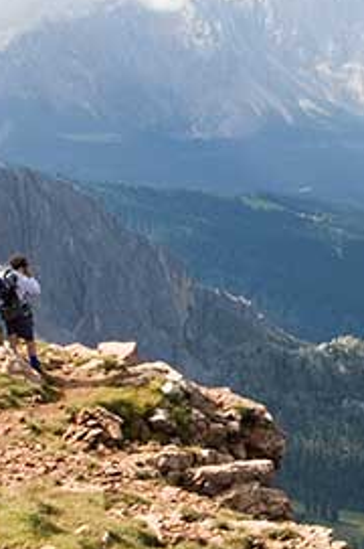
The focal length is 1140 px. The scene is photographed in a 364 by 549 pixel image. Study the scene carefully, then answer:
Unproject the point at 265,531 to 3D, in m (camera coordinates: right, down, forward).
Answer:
(2.24, 6.88, 30.35)

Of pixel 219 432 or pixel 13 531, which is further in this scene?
pixel 219 432

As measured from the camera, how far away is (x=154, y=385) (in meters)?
41.4

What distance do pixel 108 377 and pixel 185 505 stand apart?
12.0m

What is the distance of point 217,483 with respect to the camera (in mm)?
35379

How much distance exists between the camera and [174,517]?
1190 inches

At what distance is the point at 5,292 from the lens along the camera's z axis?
4490 cm

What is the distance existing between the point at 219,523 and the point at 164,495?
2.46 metres

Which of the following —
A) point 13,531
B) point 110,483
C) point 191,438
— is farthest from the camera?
point 191,438

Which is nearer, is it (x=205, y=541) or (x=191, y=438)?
(x=205, y=541)

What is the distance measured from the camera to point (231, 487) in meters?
35.5

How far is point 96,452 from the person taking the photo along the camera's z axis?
3560 cm

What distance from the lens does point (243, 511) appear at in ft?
112

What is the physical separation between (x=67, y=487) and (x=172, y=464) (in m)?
4.48

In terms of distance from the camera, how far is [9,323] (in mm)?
44834

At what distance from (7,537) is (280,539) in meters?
7.72

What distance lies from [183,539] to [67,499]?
11.4 ft

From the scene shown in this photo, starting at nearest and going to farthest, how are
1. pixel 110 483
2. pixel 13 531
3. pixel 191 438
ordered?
1. pixel 13 531
2. pixel 110 483
3. pixel 191 438

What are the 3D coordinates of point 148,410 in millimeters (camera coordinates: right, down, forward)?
(-1159, 4723, 39526)

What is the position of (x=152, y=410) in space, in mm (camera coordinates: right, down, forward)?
(-1021, 4738, 39650)

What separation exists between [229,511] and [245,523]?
1.71 metres

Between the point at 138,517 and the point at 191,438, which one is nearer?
the point at 138,517

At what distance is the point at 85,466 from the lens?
3397 cm
